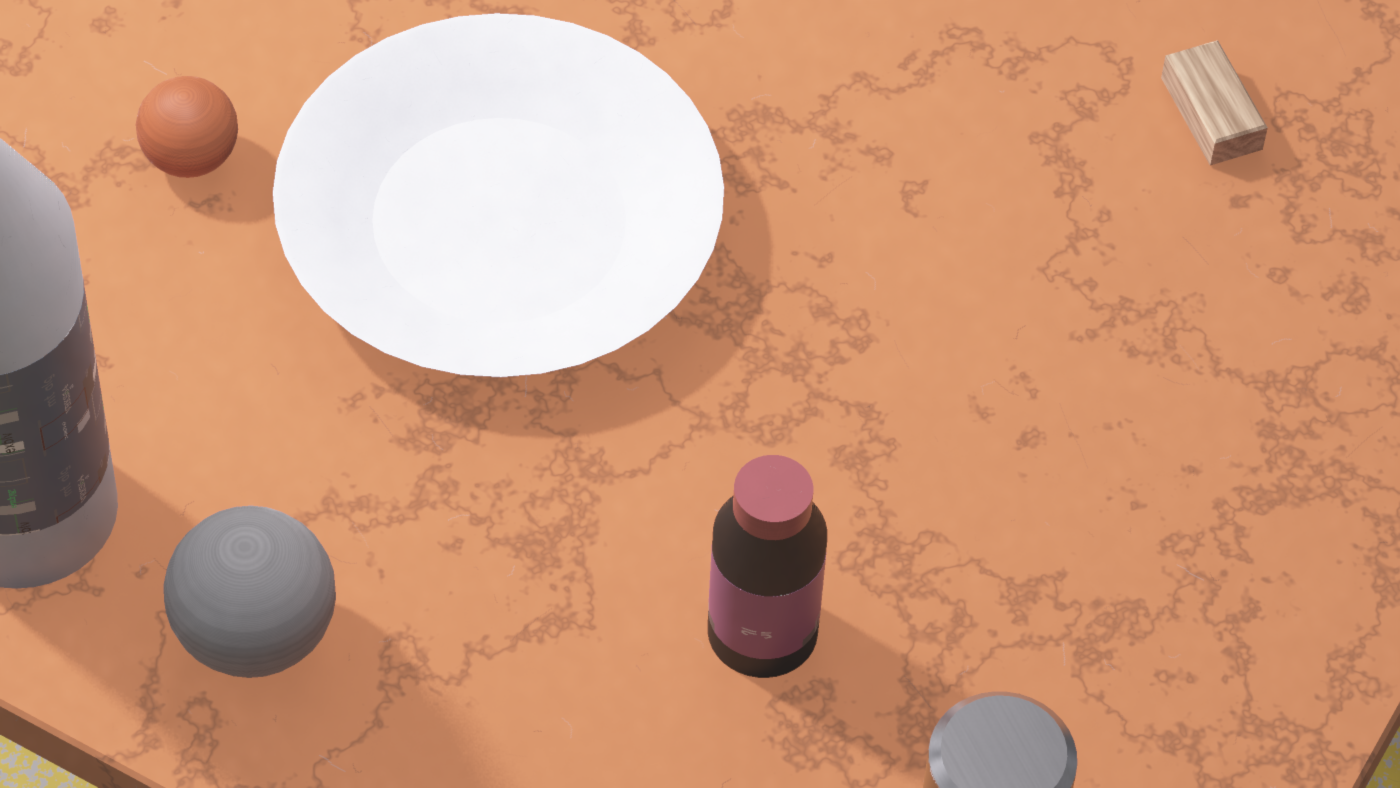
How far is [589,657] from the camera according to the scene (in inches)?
66.59

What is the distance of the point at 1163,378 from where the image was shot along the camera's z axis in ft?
5.816

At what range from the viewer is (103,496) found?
1.692m

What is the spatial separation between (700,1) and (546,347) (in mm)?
206

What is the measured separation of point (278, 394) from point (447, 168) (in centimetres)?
13.1

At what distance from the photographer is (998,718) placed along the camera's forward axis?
60.13 inches

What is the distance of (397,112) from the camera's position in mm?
1826

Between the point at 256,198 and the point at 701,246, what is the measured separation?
0.193 meters

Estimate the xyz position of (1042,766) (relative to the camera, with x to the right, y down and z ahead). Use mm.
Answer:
(121, 132, 1517)

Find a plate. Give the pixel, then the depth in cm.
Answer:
[498,195], 181.0 cm

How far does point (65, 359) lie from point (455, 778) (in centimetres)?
22.4

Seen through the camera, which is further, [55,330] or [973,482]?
[973,482]

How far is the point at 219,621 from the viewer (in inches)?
64.34

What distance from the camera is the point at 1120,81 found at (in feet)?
6.097

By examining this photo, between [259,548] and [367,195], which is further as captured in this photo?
[367,195]

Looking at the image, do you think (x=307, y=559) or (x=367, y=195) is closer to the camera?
(x=307, y=559)

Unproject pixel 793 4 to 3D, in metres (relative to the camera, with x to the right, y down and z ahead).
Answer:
(0.041, -0.171, 1.877)

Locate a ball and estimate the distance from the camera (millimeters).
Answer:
(187,126), 1783 millimeters

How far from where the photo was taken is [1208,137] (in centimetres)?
182.5
